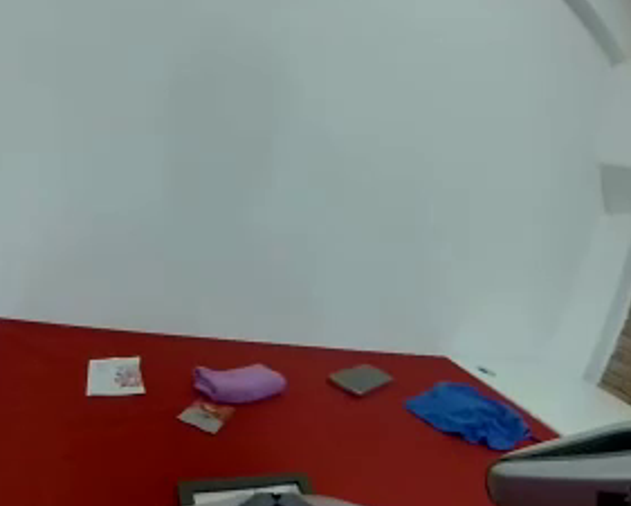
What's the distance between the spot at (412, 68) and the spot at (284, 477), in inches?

Looks like 34.9 inches.

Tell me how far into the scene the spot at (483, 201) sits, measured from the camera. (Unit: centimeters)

Its depth is about 96.8 centimeters.

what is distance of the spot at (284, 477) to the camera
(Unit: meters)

Depth: 0.331 meters.

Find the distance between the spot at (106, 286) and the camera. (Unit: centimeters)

Looks like 59.4 centimeters.

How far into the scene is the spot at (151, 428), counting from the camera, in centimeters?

I'd say 36.5 centimeters.

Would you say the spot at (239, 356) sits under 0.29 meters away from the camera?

no

